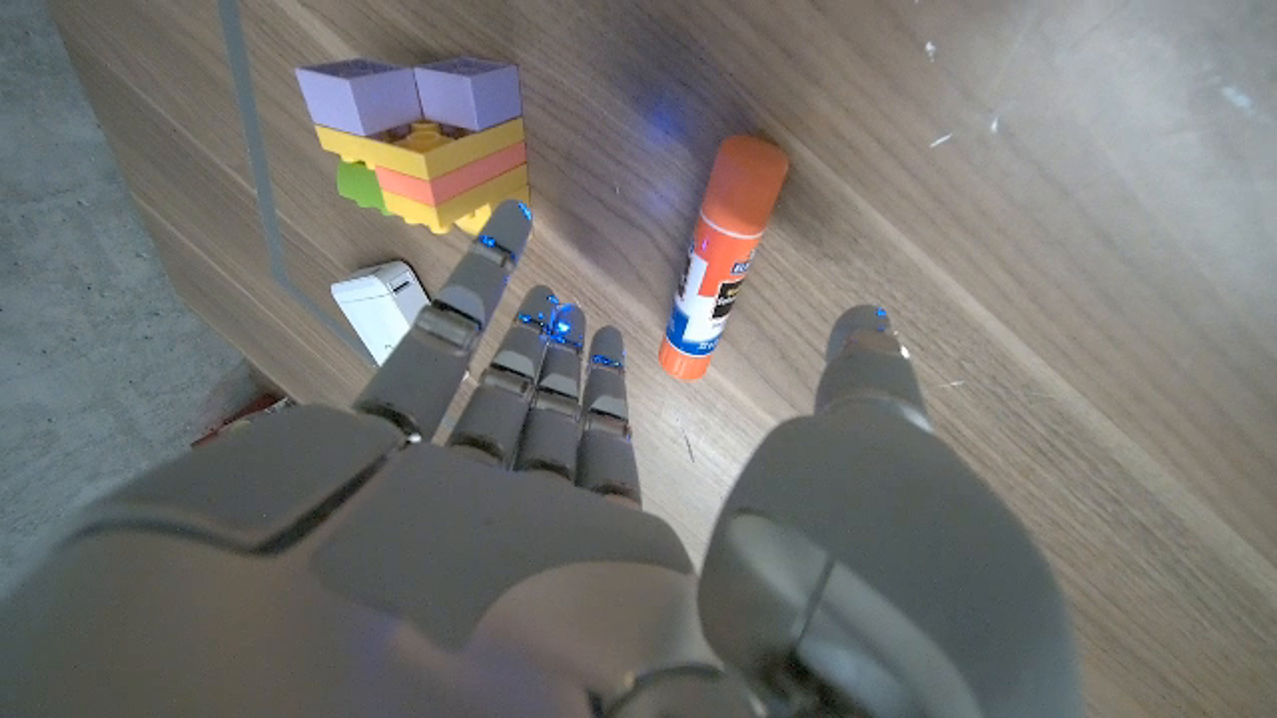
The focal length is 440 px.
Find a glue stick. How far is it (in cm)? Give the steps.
Position in the image: (721, 260)
Endpoints: (680, 377), (760, 139)
Size in pixels = sqrt((760 - 680)^2 + (377 - 139)^2) = 251 px
Actual size ≈ 10.4 cm
Depth = focal length * actual size / size in pixels = 440 * 10.4 / 251 = 18.2 cm
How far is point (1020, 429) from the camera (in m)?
0.187
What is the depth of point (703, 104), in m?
0.174
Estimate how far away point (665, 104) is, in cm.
18.1
